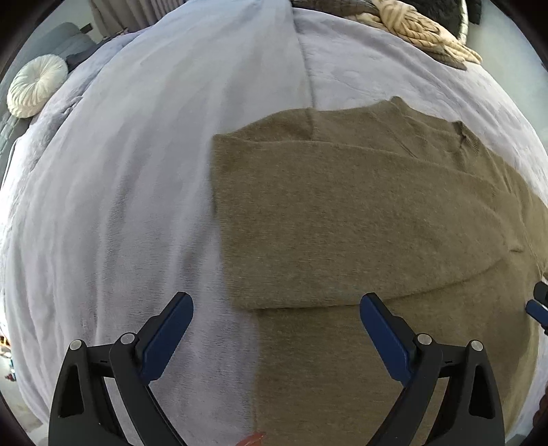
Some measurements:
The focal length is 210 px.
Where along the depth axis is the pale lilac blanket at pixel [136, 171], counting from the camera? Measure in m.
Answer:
0.174 meters
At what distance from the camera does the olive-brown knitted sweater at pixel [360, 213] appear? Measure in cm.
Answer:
16.0 centimeters
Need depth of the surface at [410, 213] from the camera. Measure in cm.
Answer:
15.8 centimeters
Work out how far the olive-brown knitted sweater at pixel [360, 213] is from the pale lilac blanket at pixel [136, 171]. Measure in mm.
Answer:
216 millimeters
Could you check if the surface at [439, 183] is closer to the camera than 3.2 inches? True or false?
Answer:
false
